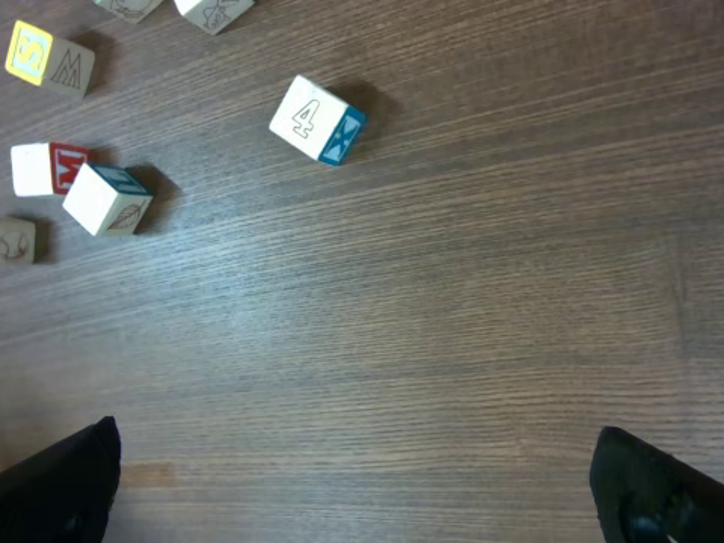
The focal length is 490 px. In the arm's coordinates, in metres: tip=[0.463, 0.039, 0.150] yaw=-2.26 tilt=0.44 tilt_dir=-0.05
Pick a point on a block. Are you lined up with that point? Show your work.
Block: pixel (319, 122)
Where the gripper would land: (444, 315)
Error right in the picture: about -0.056 m
Error up in the picture: about 0.094 m
Picture right, in the arm's axes = (cos(yaw), sin(yaw)) = (cos(-2.26), sin(-2.26)) = (-0.636, -0.772)
Picture up, in the arm's axes = (-sin(yaw), cos(yaw)) = (0.772, -0.636)
Move = error right * picture right + error up * picture up = -0.056 * (-0.636, -0.772) + 0.094 * (0.772, -0.636) = (0.108, -0.017) m
Goal = tip + move = (0.463, 0.039) + (0.108, -0.017) = (0.571, 0.022) m
Length of the move = sqrt(0.108^2 + (-0.017)^2) = 0.109 m
Lined up (within 0.02 m)? 0.109 >= 0.02, so no
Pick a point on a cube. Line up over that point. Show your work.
Cube: pixel (107, 198)
Where the gripper would land: (444, 315)
Error right in the picture: about -0.182 m
Error up in the picture: about 0.061 m
Picture right, in the arm's axes = (cos(yaw), sin(yaw)) = (cos(-2.26), sin(-2.26)) = (-0.636, -0.772)
Picture up, in the arm's axes = (-sin(yaw), cos(yaw)) = (0.772, -0.636)
Move = error right * picture right + error up * picture up = -0.182 * (-0.636, -0.772) + 0.061 * (0.772, -0.636) = (0.163, 0.102) m
Goal = tip + move = (0.463, 0.039) + (0.163, 0.102) = (0.626, 0.141) m
Length of the move = sqrt(0.163^2 + 0.102^2) = 0.192 m
Lined up already (within 0.02 m)? 0.192 >= 0.02, so no
